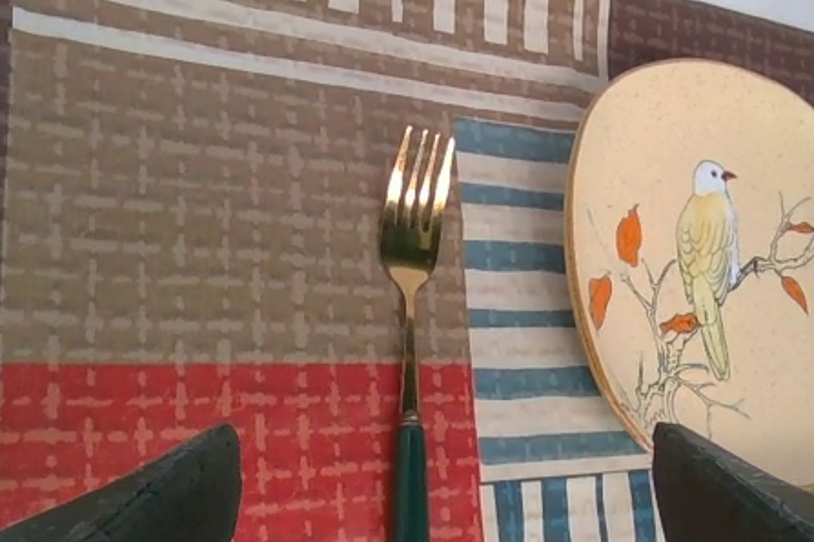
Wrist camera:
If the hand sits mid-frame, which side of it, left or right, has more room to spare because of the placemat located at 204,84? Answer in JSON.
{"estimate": "right"}
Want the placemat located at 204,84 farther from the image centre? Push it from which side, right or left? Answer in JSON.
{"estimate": "right"}
